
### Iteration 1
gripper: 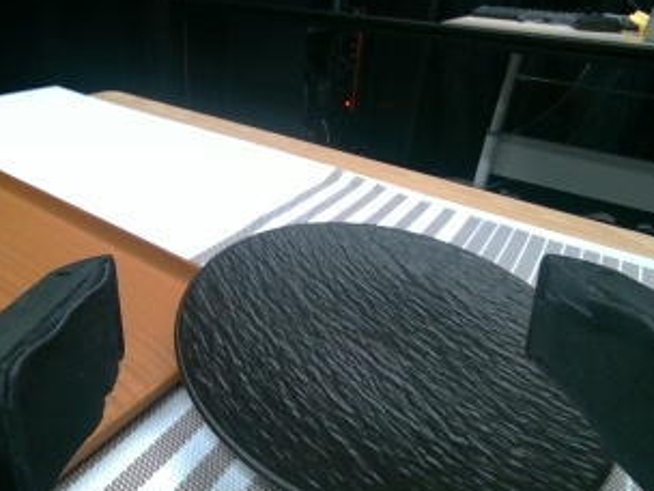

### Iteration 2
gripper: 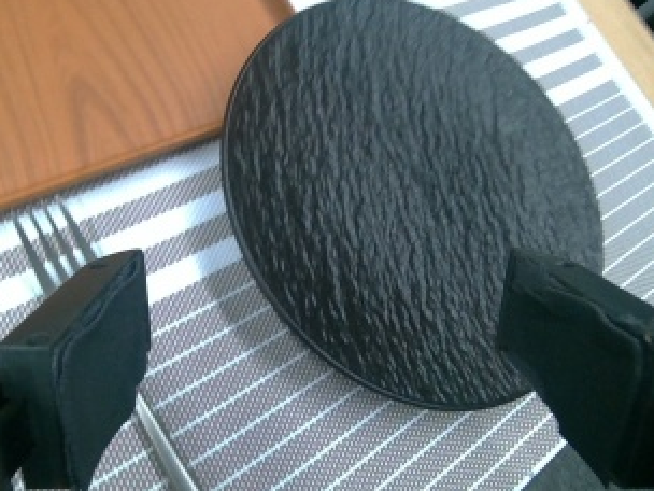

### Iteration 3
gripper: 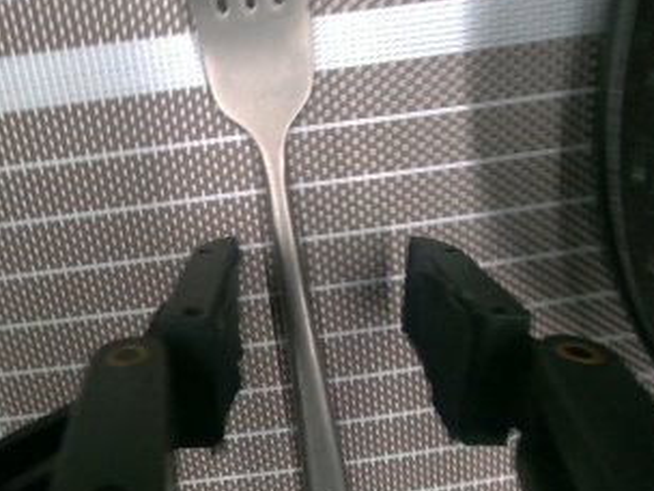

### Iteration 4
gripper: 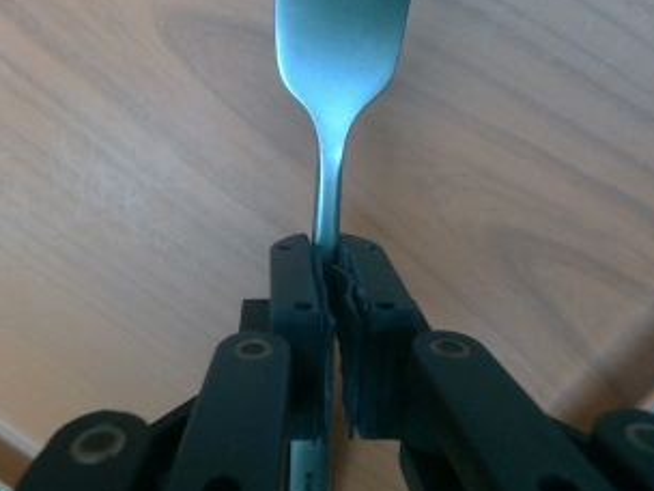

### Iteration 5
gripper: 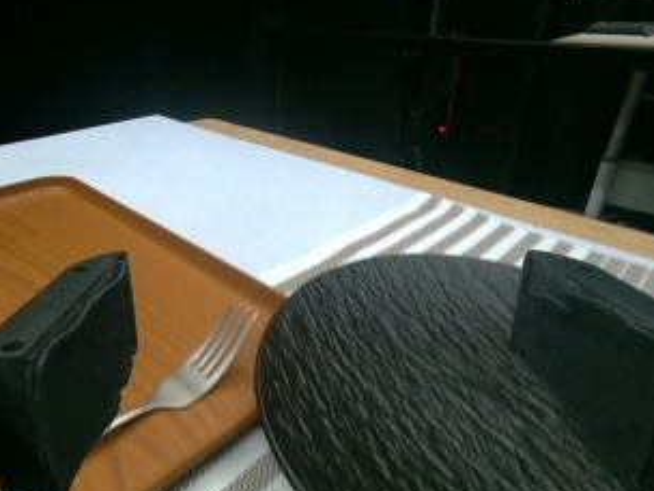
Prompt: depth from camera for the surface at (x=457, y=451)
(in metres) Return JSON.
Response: {"result_m": 0.190}

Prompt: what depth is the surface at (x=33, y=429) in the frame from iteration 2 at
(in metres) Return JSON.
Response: {"result_m": 0.062}

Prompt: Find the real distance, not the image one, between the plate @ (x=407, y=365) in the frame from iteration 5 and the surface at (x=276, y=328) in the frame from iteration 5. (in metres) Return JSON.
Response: {"result_m": 0.066}

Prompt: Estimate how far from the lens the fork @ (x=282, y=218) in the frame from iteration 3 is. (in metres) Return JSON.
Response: {"result_m": 0.109}

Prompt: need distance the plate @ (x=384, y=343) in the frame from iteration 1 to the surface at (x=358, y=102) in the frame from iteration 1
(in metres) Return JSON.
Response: {"result_m": 1.923}

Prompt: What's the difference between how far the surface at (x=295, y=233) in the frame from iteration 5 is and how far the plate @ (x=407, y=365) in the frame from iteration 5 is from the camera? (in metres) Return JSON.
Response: {"result_m": 0.154}

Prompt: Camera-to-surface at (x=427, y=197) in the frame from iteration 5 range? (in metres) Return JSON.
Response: {"result_m": 0.466}

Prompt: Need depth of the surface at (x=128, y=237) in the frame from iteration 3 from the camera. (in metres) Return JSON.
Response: {"result_m": 0.107}

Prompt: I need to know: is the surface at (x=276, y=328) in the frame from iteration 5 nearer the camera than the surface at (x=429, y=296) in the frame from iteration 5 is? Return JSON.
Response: {"result": true}

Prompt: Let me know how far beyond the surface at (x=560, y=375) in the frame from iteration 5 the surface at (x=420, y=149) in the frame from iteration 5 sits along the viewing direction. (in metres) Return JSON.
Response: {"result_m": 1.956}

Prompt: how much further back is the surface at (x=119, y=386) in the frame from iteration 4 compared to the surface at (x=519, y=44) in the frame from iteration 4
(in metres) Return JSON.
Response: {"result_m": 0.029}

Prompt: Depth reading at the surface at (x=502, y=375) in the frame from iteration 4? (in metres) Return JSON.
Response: {"result_m": 0.068}

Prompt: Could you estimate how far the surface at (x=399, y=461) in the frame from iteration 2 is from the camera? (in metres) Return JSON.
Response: {"result_m": 0.207}

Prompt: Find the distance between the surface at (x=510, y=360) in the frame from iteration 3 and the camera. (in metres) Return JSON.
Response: {"result_m": 0.073}

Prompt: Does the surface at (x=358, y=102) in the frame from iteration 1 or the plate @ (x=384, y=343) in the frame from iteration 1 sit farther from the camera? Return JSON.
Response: {"result": "surface at (x=358, y=102) in the frame from iteration 1"}

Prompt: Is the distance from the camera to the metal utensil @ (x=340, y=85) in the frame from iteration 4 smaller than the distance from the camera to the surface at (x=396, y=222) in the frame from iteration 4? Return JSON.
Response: {"result": true}

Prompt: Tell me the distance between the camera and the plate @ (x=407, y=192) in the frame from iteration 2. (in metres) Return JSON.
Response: {"result_m": 0.238}

